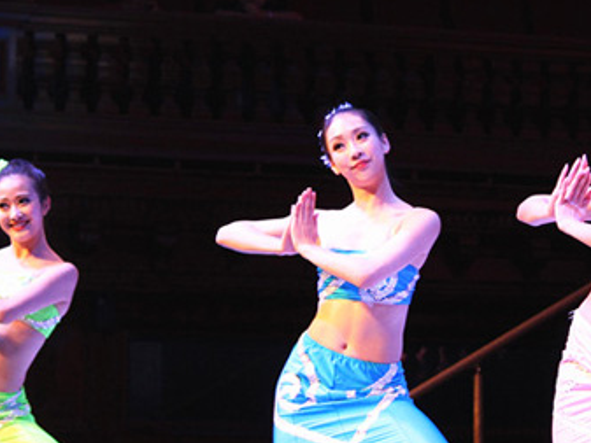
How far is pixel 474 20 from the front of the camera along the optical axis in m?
10.8

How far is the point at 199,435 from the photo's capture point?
9.91 metres

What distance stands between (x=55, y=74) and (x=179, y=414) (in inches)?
70.4

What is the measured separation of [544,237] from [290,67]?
150 centimetres

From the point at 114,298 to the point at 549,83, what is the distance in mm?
2427

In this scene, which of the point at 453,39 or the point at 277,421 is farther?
the point at 453,39

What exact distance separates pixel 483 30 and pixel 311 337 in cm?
512

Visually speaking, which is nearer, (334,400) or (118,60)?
(334,400)

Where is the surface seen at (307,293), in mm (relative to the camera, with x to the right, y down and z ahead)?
(60, 346, 9836)

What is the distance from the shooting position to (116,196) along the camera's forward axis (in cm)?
945

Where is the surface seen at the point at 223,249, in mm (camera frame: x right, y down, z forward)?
(-335, 130, 9550)

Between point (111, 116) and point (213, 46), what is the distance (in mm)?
618

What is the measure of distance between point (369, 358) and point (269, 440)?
4867mm

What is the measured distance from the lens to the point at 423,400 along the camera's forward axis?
1035 centimetres

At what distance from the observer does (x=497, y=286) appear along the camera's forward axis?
9.95 metres

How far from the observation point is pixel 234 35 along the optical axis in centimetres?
977

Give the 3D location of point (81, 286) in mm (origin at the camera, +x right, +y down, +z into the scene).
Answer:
(-988, 298, 9501)

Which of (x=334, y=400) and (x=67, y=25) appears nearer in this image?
(x=334, y=400)

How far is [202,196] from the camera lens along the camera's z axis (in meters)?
9.53

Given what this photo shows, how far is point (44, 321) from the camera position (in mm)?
5921

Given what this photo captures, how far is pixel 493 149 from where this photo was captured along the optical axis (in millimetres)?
10018
